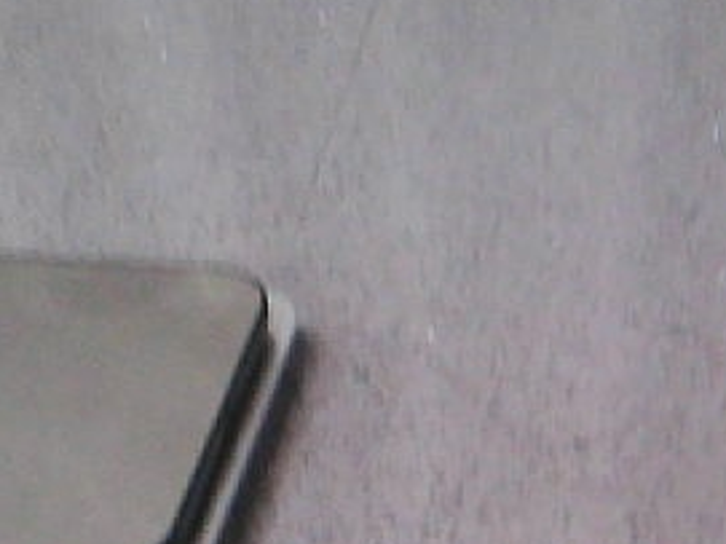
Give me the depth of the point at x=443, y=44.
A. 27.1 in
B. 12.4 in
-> A
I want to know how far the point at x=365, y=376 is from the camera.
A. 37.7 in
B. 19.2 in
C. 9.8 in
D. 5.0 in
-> B
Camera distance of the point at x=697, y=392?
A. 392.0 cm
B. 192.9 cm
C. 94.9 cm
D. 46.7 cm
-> D
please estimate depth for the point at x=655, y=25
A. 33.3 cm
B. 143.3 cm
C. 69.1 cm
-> C
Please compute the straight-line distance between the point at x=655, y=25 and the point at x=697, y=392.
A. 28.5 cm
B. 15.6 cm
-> A
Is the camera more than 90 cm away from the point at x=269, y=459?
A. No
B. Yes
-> A
